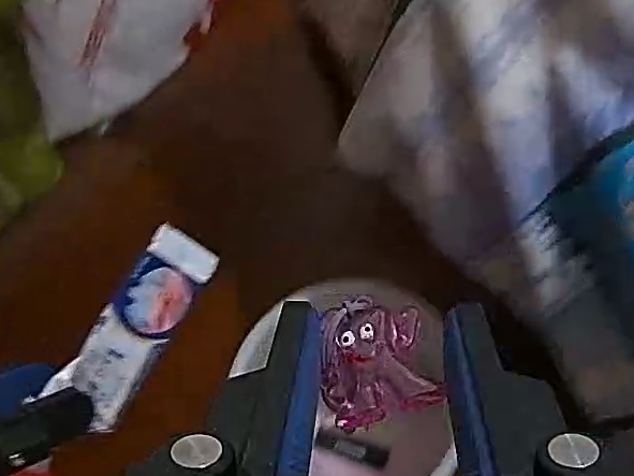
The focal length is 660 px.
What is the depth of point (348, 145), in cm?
34.8
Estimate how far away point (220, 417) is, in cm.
8.5
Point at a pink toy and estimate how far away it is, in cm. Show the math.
Position in the image: (365, 342)
Opposite edges: (352, 298), (387, 406)
Span in pixels = √((387 − 352)² + (406 − 298)²) = 114 px
Real span ≈ 2.3 cm
Depth = focal length × real span ÷ span in pixels = 660 × 2.3 ÷ 114 = 13.3 cm
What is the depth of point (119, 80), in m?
0.812
